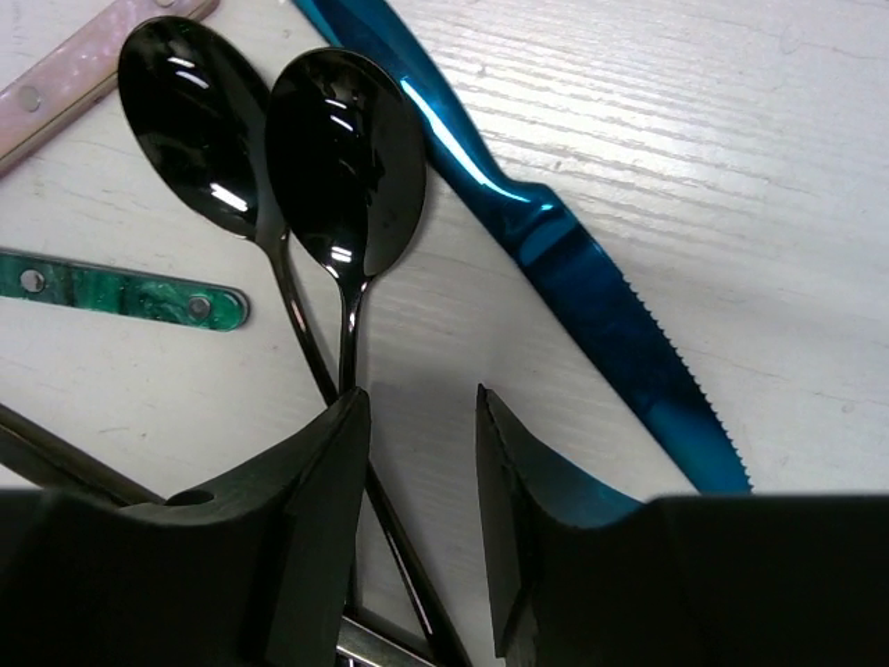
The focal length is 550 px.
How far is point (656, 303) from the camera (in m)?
0.142
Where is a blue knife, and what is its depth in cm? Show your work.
Location: (584, 278)
Opposite edges: (509, 255), (567, 207)
Span in the image = √((567 − 509)² + (255 − 207)²) = 75 px
Physical span ≈ 1.8 cm
Distance from the camera = focal length × physical span / span in the image = 550 × 1.8 / 75 = 13.2 cm
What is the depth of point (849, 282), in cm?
13.5
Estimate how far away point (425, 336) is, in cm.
15.1
